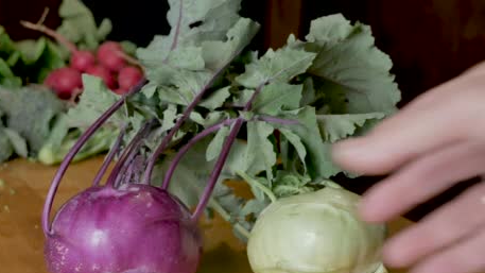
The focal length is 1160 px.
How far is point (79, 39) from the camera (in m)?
1.204
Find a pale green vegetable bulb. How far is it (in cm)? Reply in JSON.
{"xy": [315, 248], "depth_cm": 71.3}
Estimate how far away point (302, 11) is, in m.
1.383
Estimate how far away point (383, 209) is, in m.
0.510
